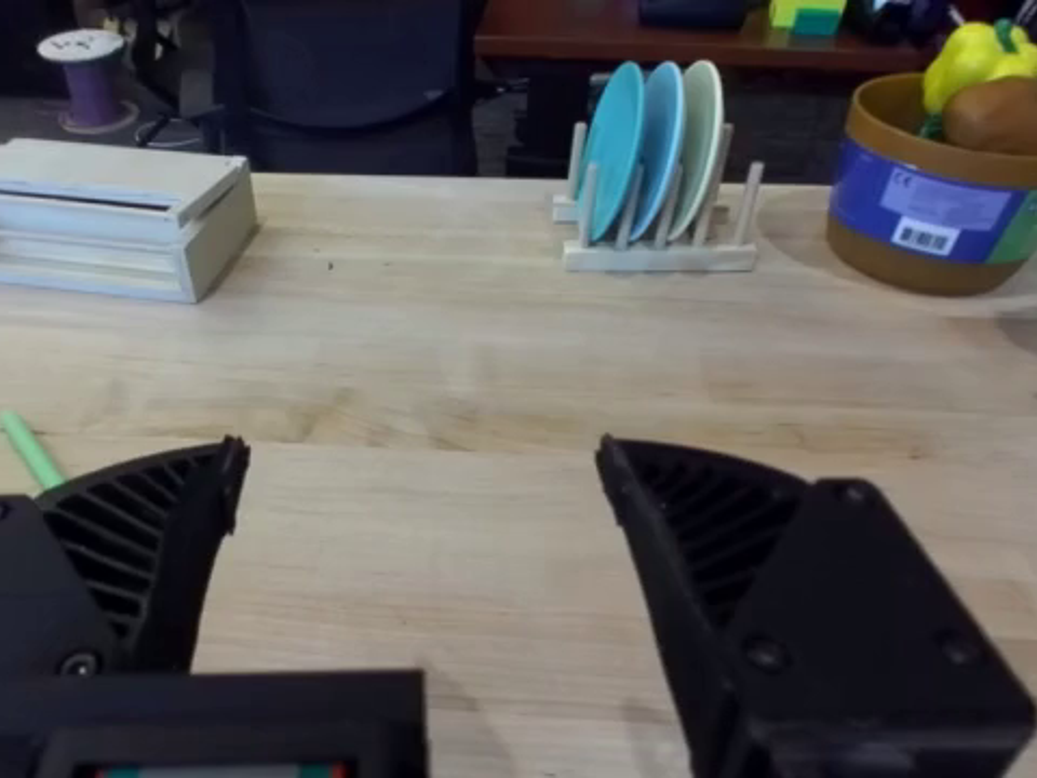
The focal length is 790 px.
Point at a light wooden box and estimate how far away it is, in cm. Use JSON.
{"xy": [83, 217], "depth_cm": 51.0}
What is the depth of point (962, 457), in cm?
39.4
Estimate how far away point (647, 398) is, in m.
0.428
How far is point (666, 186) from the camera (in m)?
0.483
